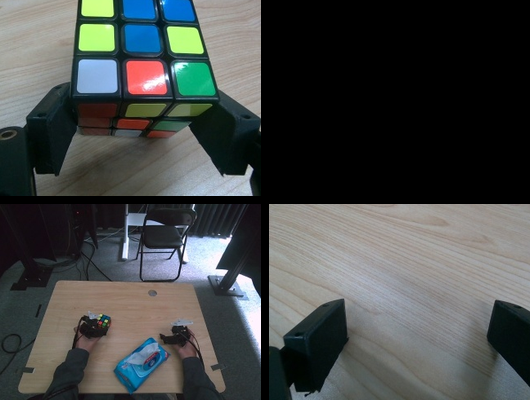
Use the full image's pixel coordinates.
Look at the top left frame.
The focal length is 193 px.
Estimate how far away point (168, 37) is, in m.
0.080
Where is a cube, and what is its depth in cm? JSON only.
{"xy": [140, 50], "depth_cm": 7.6}
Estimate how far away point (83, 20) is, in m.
0.081
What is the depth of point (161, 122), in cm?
8.5
